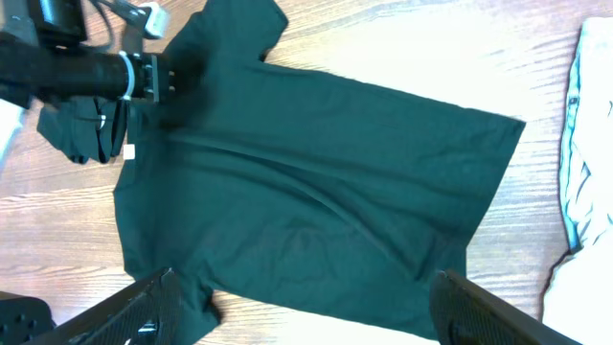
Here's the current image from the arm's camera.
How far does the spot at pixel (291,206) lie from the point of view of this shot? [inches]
Approx. 19.1 in
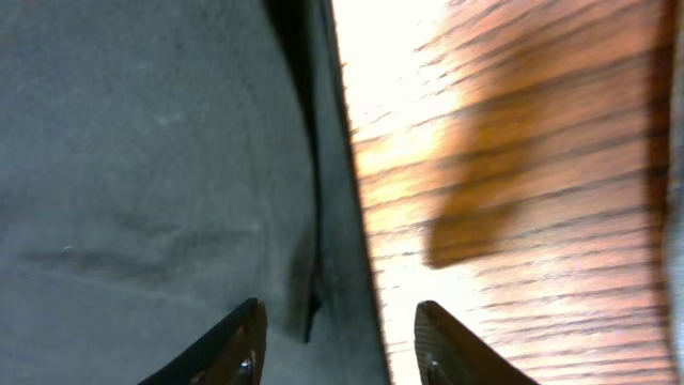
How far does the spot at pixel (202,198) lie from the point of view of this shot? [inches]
Approx. 4.9 in
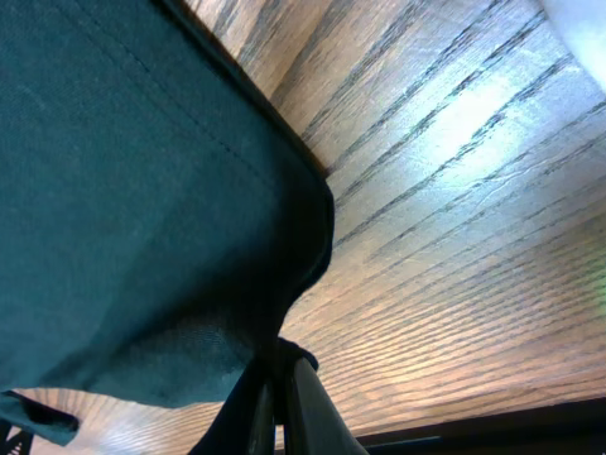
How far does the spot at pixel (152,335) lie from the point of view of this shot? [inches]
Approx. 7.1 in
